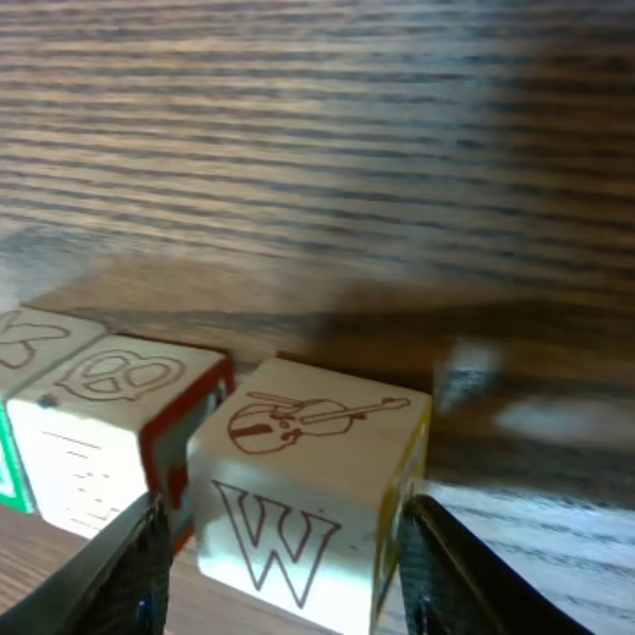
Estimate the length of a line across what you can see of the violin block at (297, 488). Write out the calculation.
Actual size ≈ 3.8 cm
Opposite edges: (265, 598), (331, 373)
Size in the image = sqrt((331 - 265)^2 + (598 - 373)^2) = 234 px
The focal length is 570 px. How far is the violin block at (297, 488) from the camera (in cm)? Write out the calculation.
Depth = focal length * actual size / size in the image = 570 * 3.8 / 234 = 9.3 cm
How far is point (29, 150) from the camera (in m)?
0.12
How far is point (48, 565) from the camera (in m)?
0.18
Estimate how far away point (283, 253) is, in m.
0.10
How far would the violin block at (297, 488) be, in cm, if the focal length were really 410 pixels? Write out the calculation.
Depth = focal length * actual size / size in the image = 410 * 3.8 / 234 = 6.7 cm
